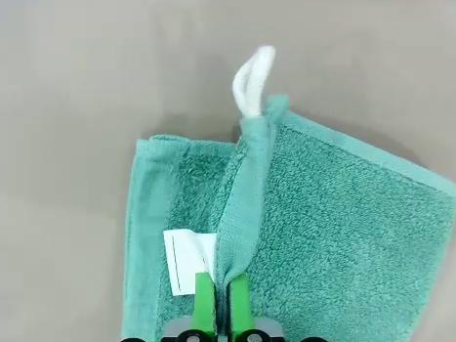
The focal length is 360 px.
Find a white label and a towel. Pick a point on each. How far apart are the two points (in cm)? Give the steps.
White label: at (189, 250), depth ≈ 14.3 cm
Towel: at (338, 226), depth ≈ 16.2 cm
Gap in the image plane ≈ 7.0 cm
Depth gap = 16.2 − 14.3 = 1.9 cm
Straight-line distance = √(gap in the image plane² + depth gap²) = √(7.0² + 1.9²) = 7.3 cm
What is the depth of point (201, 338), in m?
0.10
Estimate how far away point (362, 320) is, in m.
0.17
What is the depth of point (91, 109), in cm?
17.3
